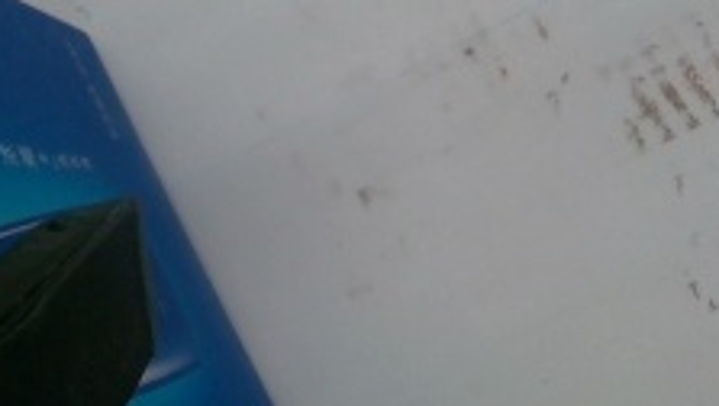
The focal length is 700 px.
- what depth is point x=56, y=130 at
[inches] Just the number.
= 9.8
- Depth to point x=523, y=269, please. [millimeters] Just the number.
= 296
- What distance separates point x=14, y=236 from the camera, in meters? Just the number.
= 0.195
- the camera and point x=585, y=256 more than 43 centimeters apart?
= no
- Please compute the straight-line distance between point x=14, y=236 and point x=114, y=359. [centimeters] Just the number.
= 12.3
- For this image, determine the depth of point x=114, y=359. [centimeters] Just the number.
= 9.0
